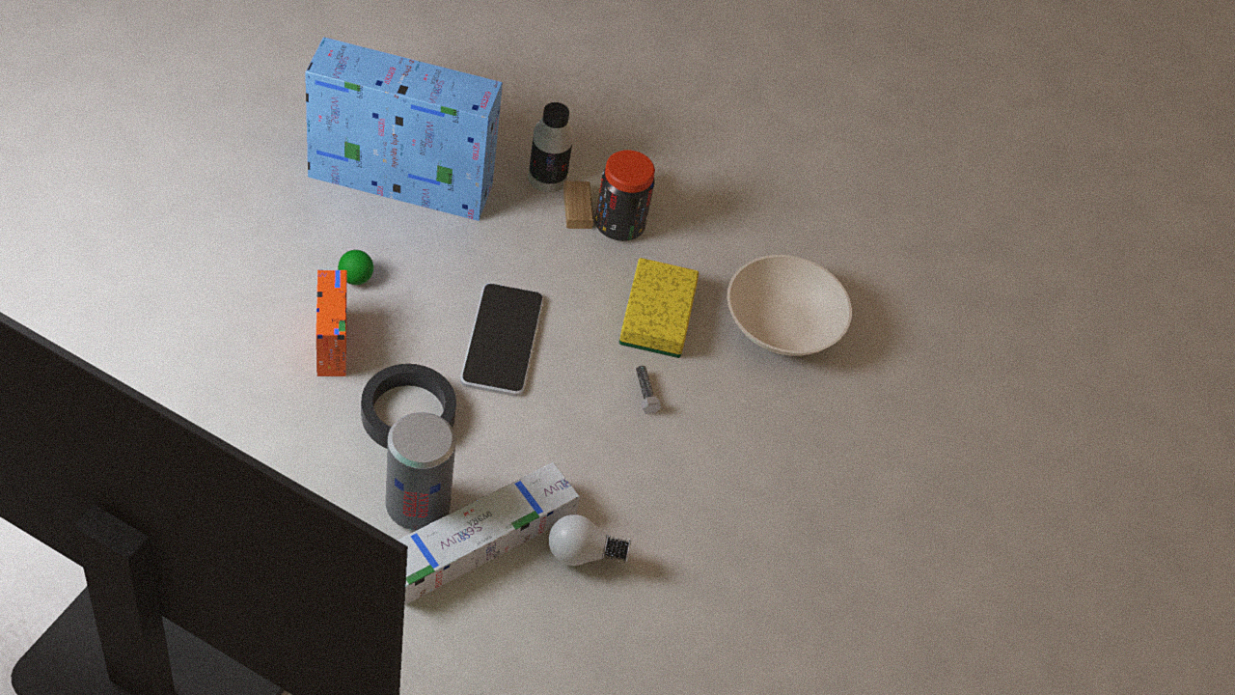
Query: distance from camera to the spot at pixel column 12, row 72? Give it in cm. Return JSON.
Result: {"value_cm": 205}
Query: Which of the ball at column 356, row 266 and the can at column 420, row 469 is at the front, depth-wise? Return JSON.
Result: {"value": "can"}
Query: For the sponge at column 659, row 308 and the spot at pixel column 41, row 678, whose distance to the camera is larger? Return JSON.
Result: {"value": "sponge at column 659, row 308"}
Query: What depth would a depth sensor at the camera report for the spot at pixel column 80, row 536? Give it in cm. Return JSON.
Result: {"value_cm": 138}
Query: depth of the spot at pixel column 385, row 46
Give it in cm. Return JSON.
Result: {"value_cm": 216}
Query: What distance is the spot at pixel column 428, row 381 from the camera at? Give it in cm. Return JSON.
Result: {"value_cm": 183}
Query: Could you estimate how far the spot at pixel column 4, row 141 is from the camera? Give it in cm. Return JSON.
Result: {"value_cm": 198}
